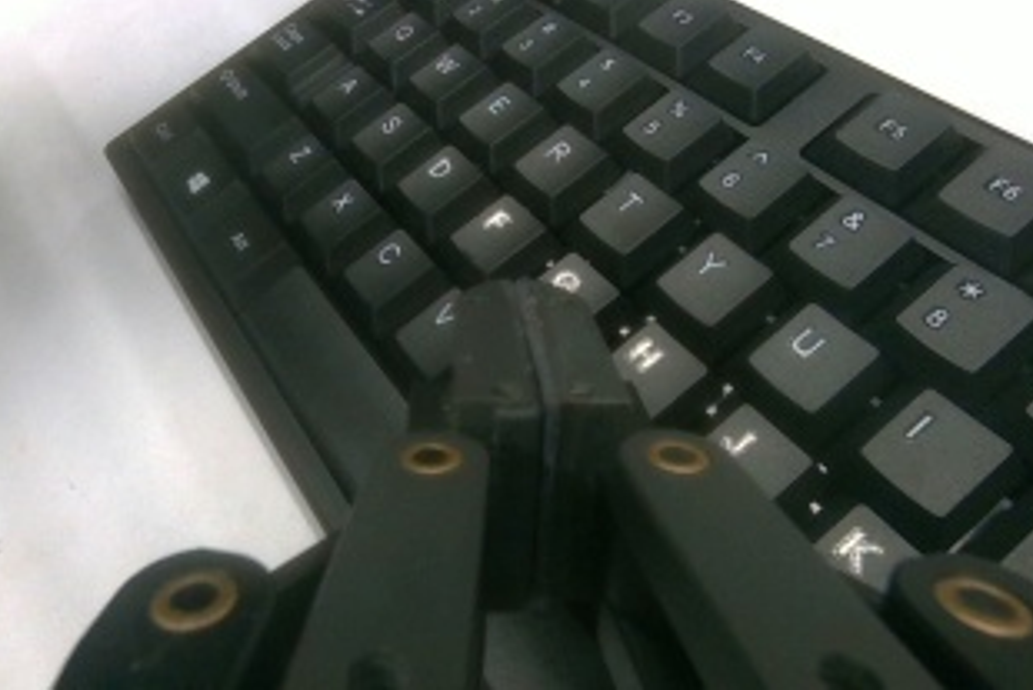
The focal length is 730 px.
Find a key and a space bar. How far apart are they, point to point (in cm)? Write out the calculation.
Key: pixel (634, 228), depth ≈ 12.4 cm
Space bar: pixel (338, 391), depth ≈ 12.6 cm
Gap in the image plane ≈ 5.8 cm
Depth gap = 12.6 - 12.4 = 0.2 cm
Distance = √(gap in the image plane² + depth gap²) = √(5.8² + 0.2²) = 5.8 cm
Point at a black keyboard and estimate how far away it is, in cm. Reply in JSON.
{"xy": [864, 281], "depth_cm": 10.9}
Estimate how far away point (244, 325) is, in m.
0.141
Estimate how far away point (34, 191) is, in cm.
20.6
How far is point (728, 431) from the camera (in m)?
0.102
